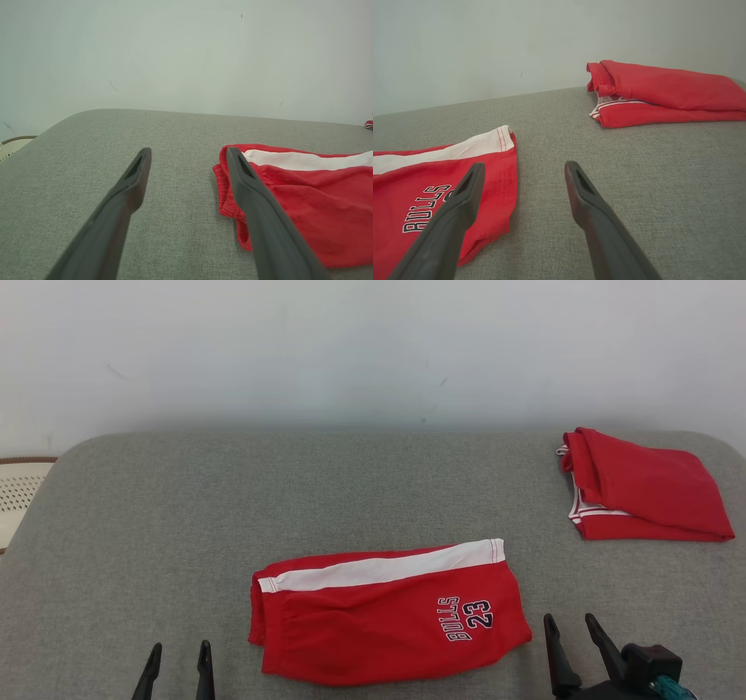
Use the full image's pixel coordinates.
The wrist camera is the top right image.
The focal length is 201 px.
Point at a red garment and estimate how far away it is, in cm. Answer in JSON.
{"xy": [669, 92], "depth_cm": 25.6}
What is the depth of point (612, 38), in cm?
46.5
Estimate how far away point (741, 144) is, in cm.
20.2
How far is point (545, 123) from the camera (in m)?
0.284
